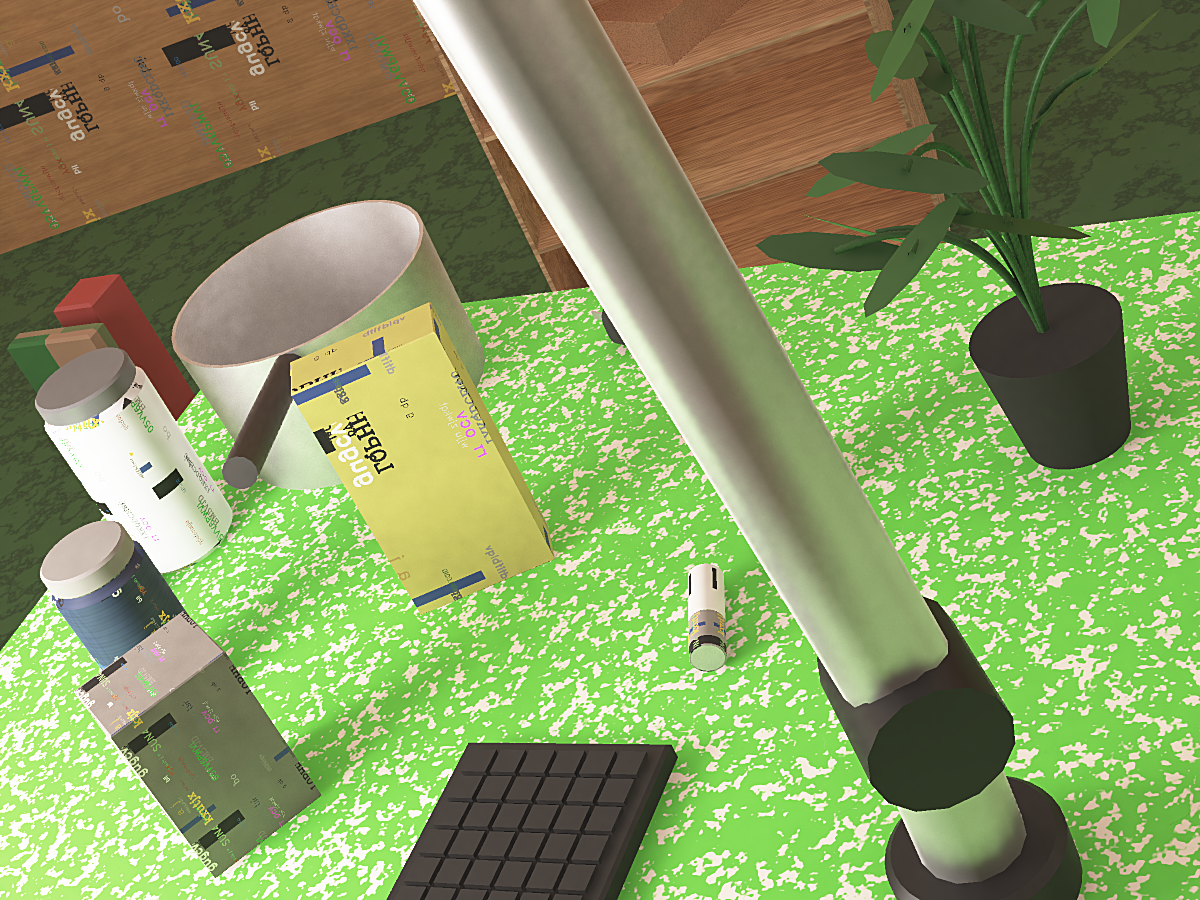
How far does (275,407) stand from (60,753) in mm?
265

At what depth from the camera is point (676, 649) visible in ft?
3.739

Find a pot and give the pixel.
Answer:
[298,307]

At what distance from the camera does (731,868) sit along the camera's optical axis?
3.256 ft

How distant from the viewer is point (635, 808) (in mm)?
1031

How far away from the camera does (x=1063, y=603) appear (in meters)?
1.048

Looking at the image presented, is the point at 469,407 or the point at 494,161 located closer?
the point at 469,407

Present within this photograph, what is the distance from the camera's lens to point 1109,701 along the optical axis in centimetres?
98.2

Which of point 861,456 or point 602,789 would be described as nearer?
point 602,789

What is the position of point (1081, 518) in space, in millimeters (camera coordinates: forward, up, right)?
(1094, -37, 263)

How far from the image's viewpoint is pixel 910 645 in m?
0.808

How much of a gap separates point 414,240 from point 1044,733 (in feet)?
2.252

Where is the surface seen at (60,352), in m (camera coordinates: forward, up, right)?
(2.445, 0.119, -0.658)

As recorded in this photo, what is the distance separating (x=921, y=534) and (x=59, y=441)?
591mm

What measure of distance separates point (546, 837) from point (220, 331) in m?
0.610

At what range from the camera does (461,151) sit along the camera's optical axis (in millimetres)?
3472

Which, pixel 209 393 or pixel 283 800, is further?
pixel 209 393

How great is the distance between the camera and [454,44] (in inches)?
25.66
